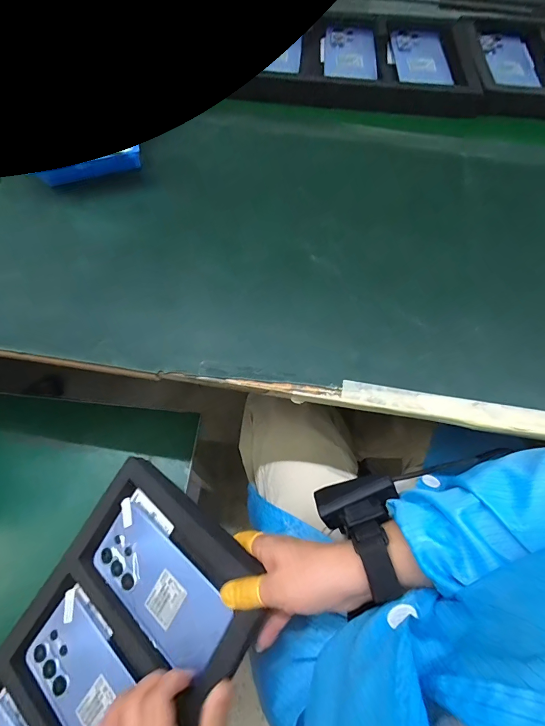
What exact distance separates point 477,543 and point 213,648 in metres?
0.242

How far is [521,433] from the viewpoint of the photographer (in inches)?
12.44

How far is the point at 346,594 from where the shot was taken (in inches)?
10.47

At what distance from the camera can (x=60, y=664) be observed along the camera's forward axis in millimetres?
365

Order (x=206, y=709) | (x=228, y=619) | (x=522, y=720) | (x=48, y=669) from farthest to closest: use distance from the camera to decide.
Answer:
(x=48, y=669)
(x=228, y=619)
(x=206, y=709)
(x=522, y=720)

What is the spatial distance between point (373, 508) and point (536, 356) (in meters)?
0.247

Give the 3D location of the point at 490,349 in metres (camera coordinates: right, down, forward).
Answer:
(0.214, -0.013, 0.349)

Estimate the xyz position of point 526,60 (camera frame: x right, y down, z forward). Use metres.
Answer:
(0.420, -0.500, 0.588)

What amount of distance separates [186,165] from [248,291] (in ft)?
0.665

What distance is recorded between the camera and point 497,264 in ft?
1.303

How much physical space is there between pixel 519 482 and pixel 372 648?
0.152 meters

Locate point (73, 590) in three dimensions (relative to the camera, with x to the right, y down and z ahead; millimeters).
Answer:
(-219, 250, 391)

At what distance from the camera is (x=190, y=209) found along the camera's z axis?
1.325 feet

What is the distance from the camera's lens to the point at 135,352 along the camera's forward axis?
33.0cm

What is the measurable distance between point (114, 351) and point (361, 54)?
60.2 centimetres

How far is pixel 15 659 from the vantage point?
0.370 metres

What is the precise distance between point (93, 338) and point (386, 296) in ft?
0.971

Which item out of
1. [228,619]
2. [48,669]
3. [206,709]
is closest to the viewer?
[206,709]

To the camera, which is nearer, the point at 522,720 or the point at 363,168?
the point at 522,720

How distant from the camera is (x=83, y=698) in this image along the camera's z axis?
0.347 metres

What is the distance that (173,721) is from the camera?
0.883 feet

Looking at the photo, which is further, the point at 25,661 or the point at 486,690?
the point at 25,661

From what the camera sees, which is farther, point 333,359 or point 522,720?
point 333,359
